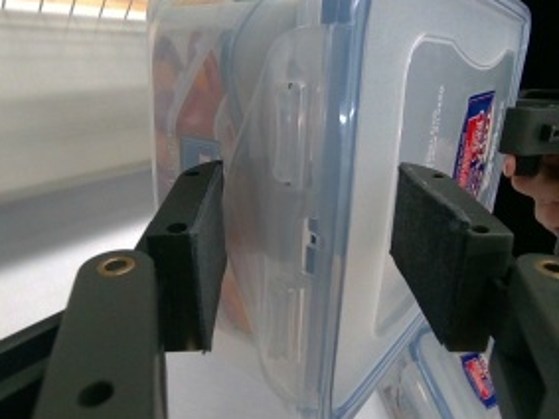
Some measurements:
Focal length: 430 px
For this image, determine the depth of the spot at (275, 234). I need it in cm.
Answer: 12.1 centimetres
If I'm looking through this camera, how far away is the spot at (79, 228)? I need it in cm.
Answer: 25.8 centimetres
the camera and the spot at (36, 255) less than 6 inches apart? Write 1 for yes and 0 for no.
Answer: 0
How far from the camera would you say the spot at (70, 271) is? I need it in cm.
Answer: 23.9 centimetres
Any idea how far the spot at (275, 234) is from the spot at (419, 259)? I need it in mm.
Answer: 40 millimetres
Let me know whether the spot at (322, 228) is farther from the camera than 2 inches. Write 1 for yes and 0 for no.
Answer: 1
